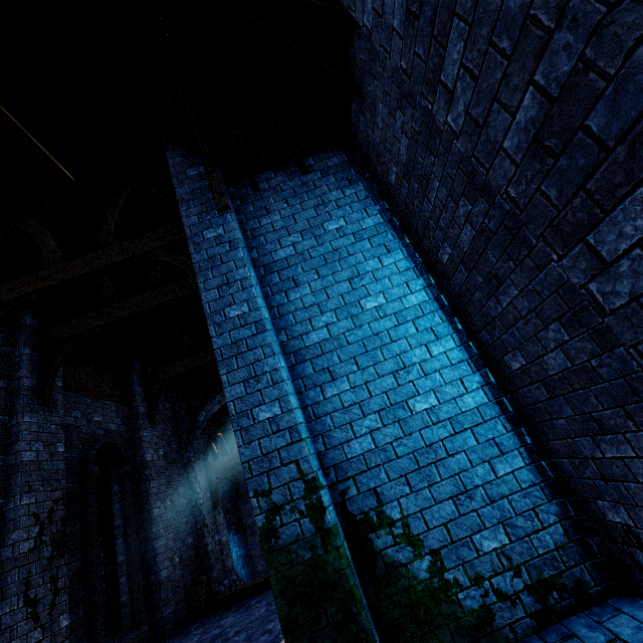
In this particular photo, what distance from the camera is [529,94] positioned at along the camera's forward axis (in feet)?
5.58

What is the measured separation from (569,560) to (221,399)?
38.6 feet

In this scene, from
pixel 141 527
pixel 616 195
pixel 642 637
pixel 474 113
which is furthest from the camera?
pixel 141 527

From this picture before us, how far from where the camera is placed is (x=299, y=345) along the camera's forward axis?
454 centimetres

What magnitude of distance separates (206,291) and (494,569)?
15.7 ft

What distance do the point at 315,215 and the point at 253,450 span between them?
12.3 feet

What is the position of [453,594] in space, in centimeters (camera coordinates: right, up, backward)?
(136, -281, -331)

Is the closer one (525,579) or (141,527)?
(525,579)

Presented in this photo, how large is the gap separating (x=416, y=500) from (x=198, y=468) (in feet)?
36.1

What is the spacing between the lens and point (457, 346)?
14.2 feet

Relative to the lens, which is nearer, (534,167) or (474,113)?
(534,167)

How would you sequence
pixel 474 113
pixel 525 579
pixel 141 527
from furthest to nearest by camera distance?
pixel 141 527 → pixel 525 579 → pixel 474 113

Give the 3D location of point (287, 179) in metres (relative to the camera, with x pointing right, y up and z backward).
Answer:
(-0.61, 2.57, -5.82)

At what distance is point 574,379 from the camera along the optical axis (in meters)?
2.82

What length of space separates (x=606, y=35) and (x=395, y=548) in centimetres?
426

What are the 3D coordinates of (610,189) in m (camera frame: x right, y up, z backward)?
(1.34, 0.61, -1.49)

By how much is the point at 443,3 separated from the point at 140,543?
37.5ft

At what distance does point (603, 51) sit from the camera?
1.32 metres

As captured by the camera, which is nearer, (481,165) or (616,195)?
(616,195)

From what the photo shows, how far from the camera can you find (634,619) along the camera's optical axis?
2850 mm

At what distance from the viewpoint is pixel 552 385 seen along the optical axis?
3.13 m

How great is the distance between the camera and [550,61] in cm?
154

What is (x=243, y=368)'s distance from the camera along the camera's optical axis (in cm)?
418
